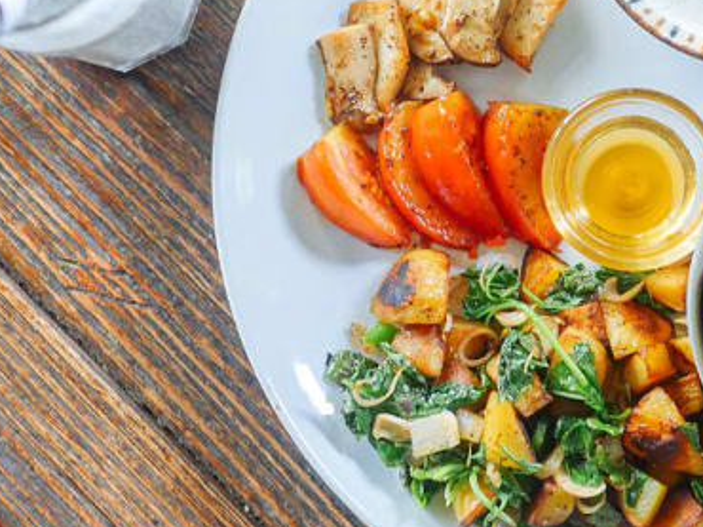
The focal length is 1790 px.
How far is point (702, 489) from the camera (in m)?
0.571
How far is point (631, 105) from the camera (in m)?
0.596
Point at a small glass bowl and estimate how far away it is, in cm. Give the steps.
Location: (690, 193)
Edges: (593, 261), (673, 97)
Apparent size = √((673 - 593)² + (261 - 97)²) = 182 px
Physical size ≈ 6.1 cm
Distance = focal length · physical size / apparent size = 1790 · 6.1 / 182 = 60.0 cm
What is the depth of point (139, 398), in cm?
61.0
